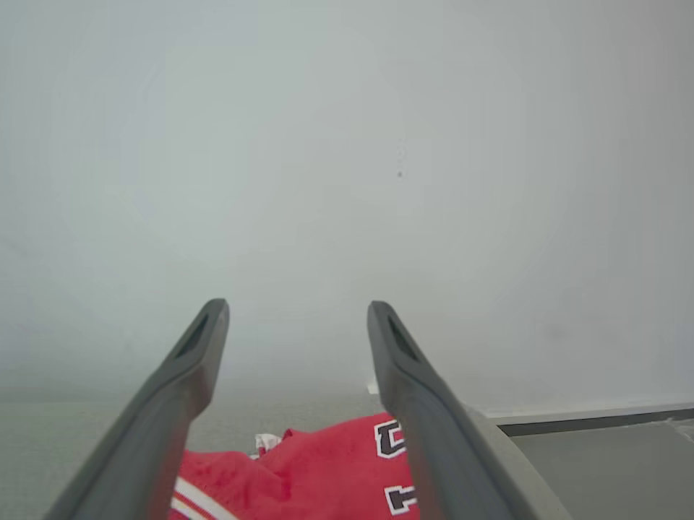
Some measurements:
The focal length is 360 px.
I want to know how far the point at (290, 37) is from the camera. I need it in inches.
16.9
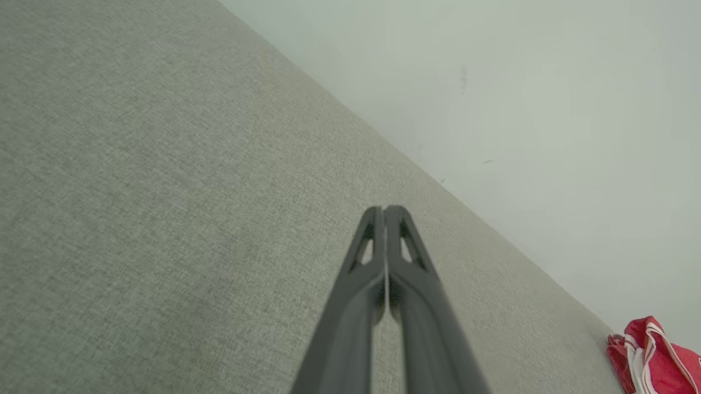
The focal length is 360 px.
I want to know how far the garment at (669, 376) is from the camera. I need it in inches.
15.4
